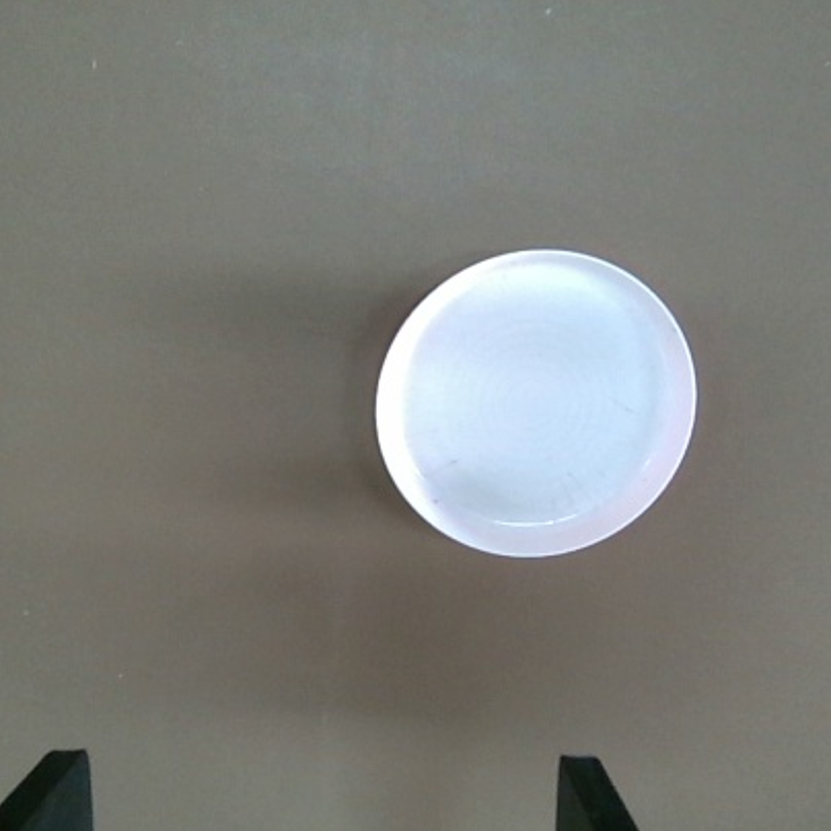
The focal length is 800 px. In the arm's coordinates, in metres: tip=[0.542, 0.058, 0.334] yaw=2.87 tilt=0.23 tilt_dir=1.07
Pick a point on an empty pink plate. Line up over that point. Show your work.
Empty pink plate: pixel (537, 400)
Spot straight below the gripper: (388, 403)
Error right in the picture ≈ 0.088 m
Error up in the picture ≈ 0.001 m
Picture right, in the arm's axes = (cos(yaw), sin(yaw)) = (cos(2.87), sin(2.87)) = (-0.963, 0.268)
Picture up, in the arm's axes = (-sin(yaw), cos(yaw)) = (-0.268, -0.963)
Move = error right × picture right + error up × picture up = 0.088 × (-0.963, 0.268) + 0.001 × (-0.268, -0.963) = (-0.085, 0.023) m
Target = tip + move = (0.542, 0.058) + (-0.085, 0.023) = (0.457, 0.081) m
Length of the move = √((-0.085)² + 0.023²) = 0.088 m
Lined up to begin with (within 0.02 m)? 0.088 ≥ 0.02, so no
